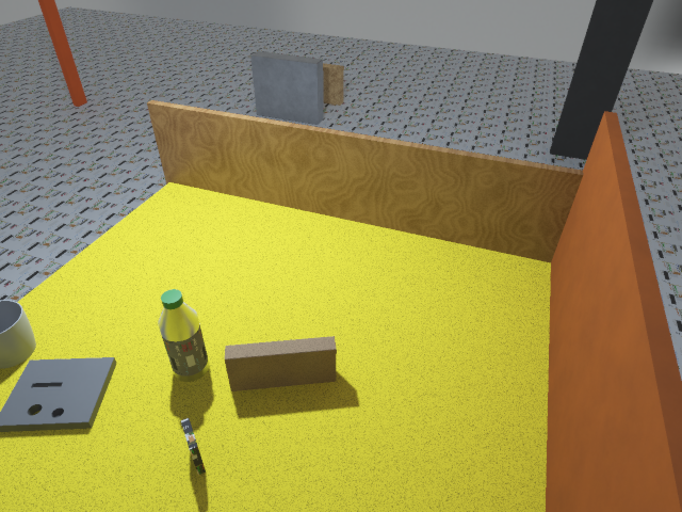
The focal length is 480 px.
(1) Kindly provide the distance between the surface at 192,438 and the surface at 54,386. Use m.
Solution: 0.290 m
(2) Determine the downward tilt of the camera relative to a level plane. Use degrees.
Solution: 39 degrees
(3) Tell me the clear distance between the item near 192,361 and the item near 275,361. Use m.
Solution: 0.045 m
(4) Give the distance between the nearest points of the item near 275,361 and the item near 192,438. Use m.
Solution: 0.096 m
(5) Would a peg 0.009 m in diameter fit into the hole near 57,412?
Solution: yes
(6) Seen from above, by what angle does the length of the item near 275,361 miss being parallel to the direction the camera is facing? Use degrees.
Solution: 82 degrees
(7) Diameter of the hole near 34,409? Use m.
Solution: 0.020 m
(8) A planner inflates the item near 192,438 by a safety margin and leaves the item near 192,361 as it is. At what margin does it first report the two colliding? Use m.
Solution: 0.115 m
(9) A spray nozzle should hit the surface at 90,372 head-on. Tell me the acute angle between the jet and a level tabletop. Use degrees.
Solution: 90 degrees
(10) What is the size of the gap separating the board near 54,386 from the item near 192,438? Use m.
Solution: 0.155 m
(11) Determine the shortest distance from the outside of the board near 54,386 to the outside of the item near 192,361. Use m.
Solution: 0.097 m
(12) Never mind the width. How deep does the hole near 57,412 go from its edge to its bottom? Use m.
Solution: 0.011 m
